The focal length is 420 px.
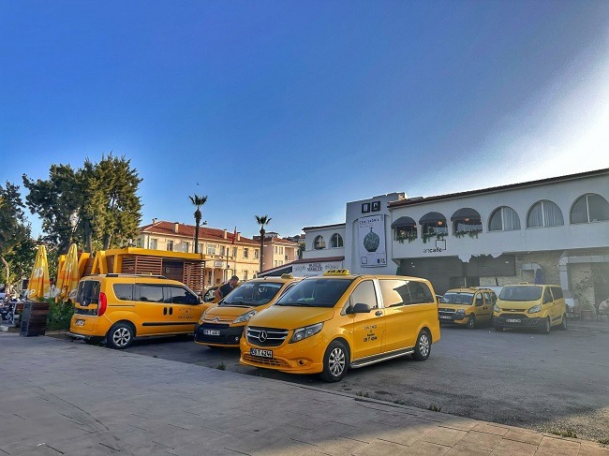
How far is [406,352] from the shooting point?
893 cm

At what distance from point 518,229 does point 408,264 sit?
873cm

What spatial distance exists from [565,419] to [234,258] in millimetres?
67215

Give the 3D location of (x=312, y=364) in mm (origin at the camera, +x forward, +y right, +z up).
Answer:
(6910, 130, -2237)

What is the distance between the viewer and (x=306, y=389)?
656 centimetres

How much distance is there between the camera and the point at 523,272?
26875 millimetres

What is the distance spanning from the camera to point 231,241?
233ft

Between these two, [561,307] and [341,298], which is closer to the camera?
[341,298]

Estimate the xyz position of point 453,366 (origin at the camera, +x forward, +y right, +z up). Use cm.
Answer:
(895, 314, -294)

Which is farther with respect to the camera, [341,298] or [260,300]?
[260,300]

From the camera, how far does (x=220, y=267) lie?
67500 mm

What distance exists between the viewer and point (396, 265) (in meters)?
33.2

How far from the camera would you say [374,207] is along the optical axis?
113 ft

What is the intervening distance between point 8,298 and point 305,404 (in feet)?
78.6

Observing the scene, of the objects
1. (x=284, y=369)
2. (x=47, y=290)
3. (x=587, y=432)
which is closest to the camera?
(x=587, y=432)

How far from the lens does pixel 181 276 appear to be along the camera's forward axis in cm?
2072

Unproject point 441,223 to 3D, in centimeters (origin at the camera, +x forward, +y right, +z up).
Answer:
(3056, 993, 34)

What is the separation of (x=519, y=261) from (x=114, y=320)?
2467 centimetres

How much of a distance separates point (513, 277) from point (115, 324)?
24.5 metres

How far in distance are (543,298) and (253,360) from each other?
13.6 metres

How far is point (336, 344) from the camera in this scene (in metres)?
7.25

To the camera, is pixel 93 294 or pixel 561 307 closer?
pixel 93 294

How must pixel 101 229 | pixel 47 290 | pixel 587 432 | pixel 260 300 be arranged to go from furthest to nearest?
pixel 101 229 > pixel 47 290 > pixel 260 300 > pixel 587 432
